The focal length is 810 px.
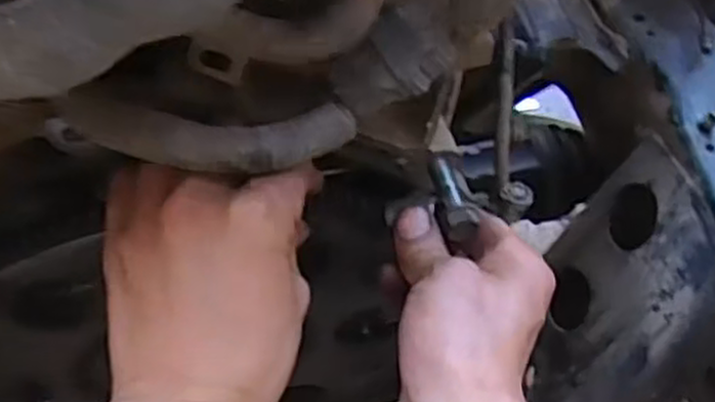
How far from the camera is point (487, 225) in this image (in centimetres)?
40.4

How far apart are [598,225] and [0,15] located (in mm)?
506

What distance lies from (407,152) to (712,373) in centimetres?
32.8

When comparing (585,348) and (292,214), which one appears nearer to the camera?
(292,214)

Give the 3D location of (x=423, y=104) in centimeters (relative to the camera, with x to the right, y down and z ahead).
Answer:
(3.4, -4.7, 40.9)

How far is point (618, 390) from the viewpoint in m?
0.603

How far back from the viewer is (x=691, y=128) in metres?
0.563

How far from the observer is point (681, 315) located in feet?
1.836

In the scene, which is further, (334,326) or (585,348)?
(585,348)

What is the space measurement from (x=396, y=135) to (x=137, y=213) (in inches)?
5.60

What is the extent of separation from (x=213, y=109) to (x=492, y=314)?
14.7 cm

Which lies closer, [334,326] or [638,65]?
[334,326]

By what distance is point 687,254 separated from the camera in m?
0.554

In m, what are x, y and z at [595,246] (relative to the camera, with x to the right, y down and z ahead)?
(0.190, 0.037, 0.627)

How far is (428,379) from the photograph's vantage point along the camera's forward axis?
1.094 ft

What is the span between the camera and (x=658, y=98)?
58.4 cm

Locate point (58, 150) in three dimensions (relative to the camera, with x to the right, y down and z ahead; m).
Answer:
(-0.123, -0.020, 0.356)

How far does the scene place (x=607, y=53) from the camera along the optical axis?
631mm

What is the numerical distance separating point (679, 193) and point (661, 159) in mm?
32

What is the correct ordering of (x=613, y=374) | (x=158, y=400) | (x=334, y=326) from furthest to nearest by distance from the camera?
(x=613, y=374) > (x=334, y=326) > (x=158, y=400)

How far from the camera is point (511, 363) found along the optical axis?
13.11 inches

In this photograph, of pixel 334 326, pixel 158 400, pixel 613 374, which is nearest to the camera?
pixel 158 400

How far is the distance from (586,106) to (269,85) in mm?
384
